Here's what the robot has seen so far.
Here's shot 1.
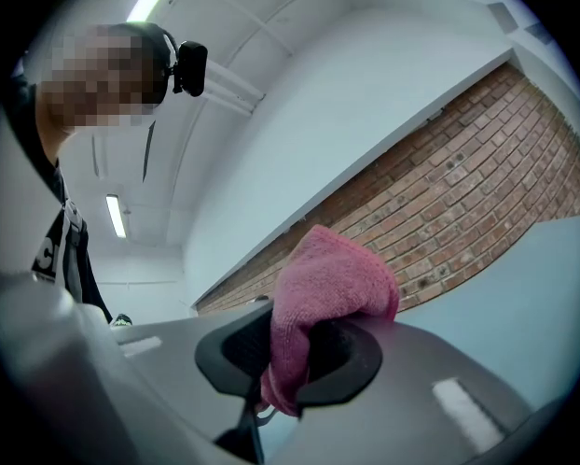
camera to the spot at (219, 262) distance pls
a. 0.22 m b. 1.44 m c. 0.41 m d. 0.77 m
b
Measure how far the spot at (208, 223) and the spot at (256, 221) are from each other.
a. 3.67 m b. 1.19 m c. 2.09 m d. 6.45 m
b
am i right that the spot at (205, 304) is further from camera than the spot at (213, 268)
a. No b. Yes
b
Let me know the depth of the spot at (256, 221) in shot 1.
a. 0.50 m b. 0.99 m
b
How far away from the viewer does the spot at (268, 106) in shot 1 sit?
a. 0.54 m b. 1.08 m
b
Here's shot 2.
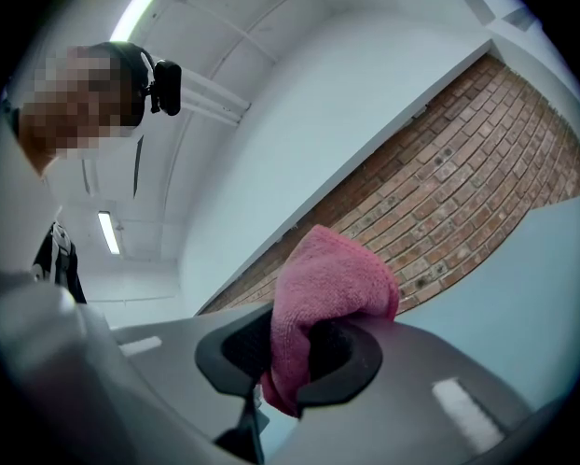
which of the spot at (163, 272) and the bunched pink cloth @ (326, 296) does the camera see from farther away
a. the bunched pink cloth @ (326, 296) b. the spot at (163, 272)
b
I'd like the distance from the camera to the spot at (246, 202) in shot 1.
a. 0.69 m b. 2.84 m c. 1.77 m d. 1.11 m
d
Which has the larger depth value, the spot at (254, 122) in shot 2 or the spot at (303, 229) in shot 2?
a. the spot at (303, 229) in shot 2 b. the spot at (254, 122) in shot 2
b
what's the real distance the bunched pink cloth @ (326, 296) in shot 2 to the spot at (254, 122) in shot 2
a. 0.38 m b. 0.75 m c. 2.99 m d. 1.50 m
d
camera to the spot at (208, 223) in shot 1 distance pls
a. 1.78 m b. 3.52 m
a
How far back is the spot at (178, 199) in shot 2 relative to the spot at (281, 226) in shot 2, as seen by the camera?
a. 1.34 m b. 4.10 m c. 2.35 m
a
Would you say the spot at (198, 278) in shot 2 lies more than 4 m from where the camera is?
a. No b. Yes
a
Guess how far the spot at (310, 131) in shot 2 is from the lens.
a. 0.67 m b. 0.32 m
a
